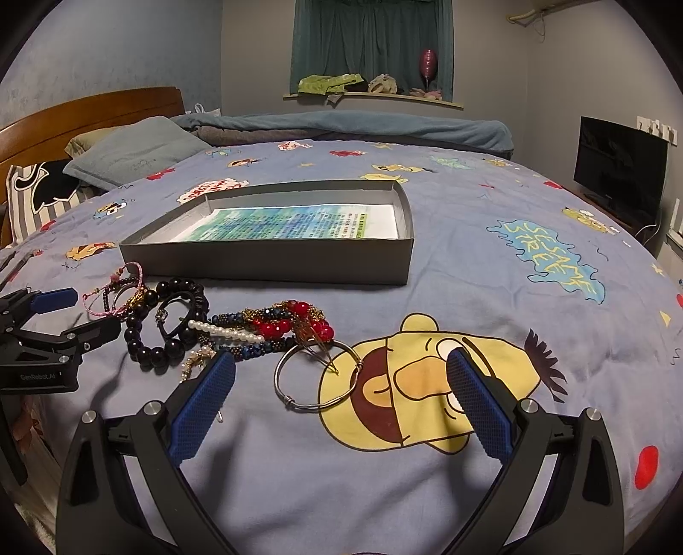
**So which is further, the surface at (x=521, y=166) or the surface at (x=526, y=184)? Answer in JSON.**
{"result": "surface at (x=521, y=166)"}

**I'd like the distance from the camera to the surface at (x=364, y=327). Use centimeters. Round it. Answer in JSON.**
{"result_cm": 16}

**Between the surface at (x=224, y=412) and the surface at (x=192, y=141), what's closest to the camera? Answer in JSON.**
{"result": "surface at (x=224, y=412)"}

